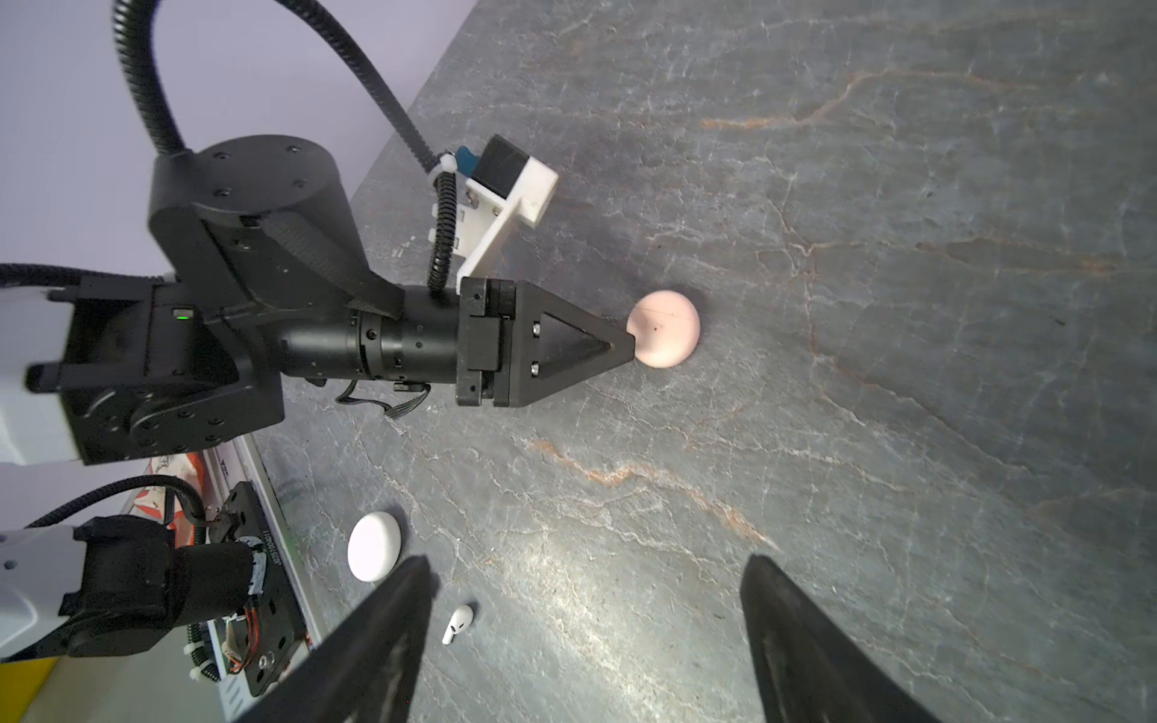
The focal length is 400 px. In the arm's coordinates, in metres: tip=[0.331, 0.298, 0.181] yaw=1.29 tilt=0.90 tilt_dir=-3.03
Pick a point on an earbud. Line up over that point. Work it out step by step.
Earbud: at (464, 616)
Where the gripper would land: (709, 539)
Error right in the image ≈ -0.175 m
Error up in the image ≈ -0.054 m
Image right, in the arm's axes = (cos(yaw), sin(yaw)) = (cos(1.29), sin(1.29)) = (0.277, 0.961)
Image up, in the arm's axes = (-sin(yaw), cos(yaw)) = (-0.961, 0.277)
Move = error right × image right + error up × image up = -0.175 × (0.277, 0.961) + (-0.054) × (-0.961, 0.277) = (0.003, -0.183) m
New position = tip + move = (0.331, 0.298) + (0.003, -0.183) = (0.334, 0.115) m
Length of the move = √(0.003² + (-0.183)²) = 0.183 m
Lined up already (within 0.02 m)? 0.183 ≥ 0.02, so no
